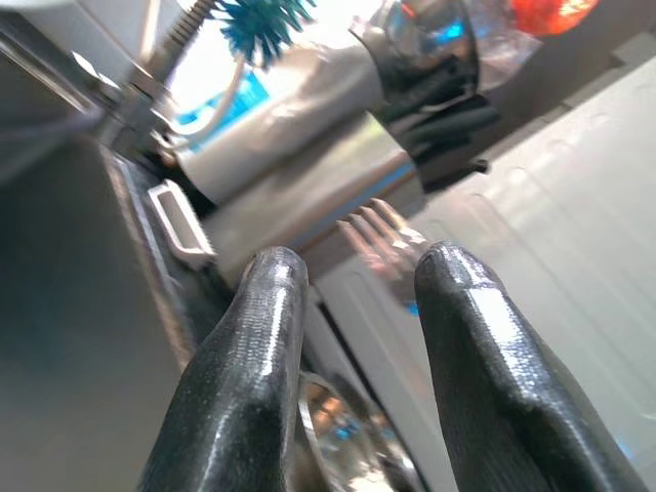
How much distance separates the camera from the spot at pixel x=453, y=319?
The spot at pixel x=453, y=319 sits about 7.4 cm away.

How much distance separates the camera from the spot at pixel x=168, y=58?
The spot at pixel x=168, y=58 sits about 24.3 cm away.

How much distance separates the camera from the spot at pixel x=598, y=180?
The spot at pixel x=598, y=180 sits about 65.4 cm away.

How much distance separates the camera from the spot at pixel x=276, y=267?
The spot at pixel x=276, y=267 sits about 8.7 cm away.

How much distance separates the camera from the spot at pixel x=456, y=277?
The spot at pixel x=456, y=277 sits about 8.2 cm away.

How much distance separates the camera from the spot at pixel x=636, y=330?
The spot at pixel x=636, y=330 sits about 58.5 cm away.

Compute the depth of the spot at pixel x=155, y=293 in camera coordinates.
Around 30.8 cm.

how far away is the spot at pixel x=598, y=180 from the spot at pixel x=276, y=267
It comes to 72.4 cm.

